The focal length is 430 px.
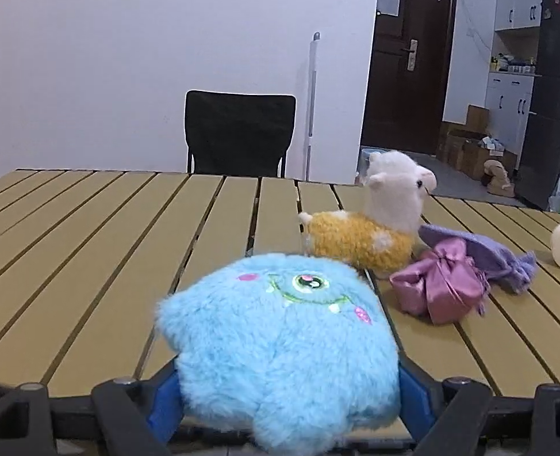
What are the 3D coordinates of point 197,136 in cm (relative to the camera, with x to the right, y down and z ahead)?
(-27.2, -30.4, 138.1)

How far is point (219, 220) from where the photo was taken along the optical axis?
1.704 ft

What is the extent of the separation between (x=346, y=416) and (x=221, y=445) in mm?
127

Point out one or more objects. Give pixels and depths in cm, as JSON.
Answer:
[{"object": "slatted wooden table", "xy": [66, 240], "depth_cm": 43.2}, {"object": "alpaca plush", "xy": [377, 223], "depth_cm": 38.1}, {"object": "blue monster plush", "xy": [279, 349], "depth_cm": 12.3}, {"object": "pink satin pouch", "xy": [440, 286], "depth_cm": 32.1}, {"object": "black chair", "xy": [239, 133], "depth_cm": 138.1}, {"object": "purple knit cloth", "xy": [486, 251], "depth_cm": 38.9}]

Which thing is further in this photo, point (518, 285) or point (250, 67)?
point (250, 67)

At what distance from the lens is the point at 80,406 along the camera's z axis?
87 millimetres

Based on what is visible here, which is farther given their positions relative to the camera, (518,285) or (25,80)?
(25,80)

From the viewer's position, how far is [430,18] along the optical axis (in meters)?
3.679

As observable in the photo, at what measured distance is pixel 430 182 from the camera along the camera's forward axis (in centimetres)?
37.1

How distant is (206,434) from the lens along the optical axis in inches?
8.41

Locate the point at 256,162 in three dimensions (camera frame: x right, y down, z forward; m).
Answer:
(-0.079, -0.218, 1.409)

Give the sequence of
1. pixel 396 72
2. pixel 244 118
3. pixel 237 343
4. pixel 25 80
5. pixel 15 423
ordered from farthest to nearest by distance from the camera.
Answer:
pixel 396 72 > pixel 25 80 > pixel 244 118 > pixel 237 343 > pixel 15 423

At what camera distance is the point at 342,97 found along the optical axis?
5.904 feet

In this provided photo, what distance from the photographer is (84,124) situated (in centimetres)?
183.3

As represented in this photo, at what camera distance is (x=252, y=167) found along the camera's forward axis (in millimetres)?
1414

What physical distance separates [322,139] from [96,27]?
1165 mm

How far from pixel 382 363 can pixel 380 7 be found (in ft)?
13.993

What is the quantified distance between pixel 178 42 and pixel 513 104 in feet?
9.997
